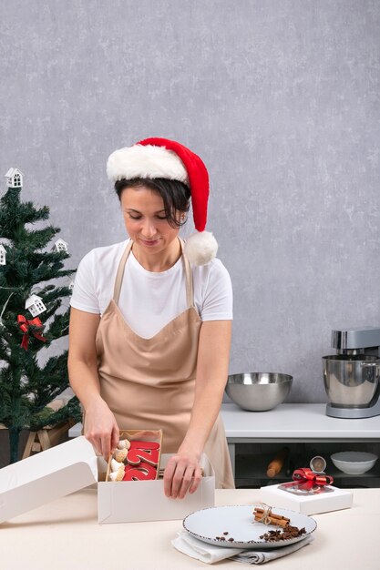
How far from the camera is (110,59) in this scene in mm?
3250

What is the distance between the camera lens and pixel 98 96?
3264 millimetres

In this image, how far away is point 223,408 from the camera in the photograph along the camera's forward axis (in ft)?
10.4

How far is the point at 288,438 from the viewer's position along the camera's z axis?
9.02 feet

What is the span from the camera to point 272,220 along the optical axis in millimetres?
3266

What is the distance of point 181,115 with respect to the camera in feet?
10.7

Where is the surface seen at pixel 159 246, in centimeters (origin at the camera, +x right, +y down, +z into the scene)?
(-7, -10, 180)

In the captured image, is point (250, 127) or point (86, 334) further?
point (250, 127)

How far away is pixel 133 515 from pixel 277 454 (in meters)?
1.50

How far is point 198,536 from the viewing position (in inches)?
53.5

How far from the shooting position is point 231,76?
3.24m

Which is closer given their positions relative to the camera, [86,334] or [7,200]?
[86,334]

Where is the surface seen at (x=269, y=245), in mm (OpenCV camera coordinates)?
(354, -177, 3273)

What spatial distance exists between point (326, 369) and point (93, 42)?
1.75m

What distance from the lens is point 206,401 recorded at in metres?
1.82

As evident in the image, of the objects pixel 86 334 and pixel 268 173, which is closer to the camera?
pixel 86 334

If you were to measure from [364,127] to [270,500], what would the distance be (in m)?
2.08

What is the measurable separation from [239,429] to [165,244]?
115cm

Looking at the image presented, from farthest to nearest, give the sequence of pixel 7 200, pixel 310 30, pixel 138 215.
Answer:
pixel 310 30 > pixel 7 200 > pixel 138 215

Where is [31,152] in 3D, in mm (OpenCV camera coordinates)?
(-713, -596, 3295)

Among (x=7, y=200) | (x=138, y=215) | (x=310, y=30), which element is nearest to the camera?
(x=138, y=215)

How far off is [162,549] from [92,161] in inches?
86.9

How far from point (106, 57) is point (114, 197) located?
62 centimetres
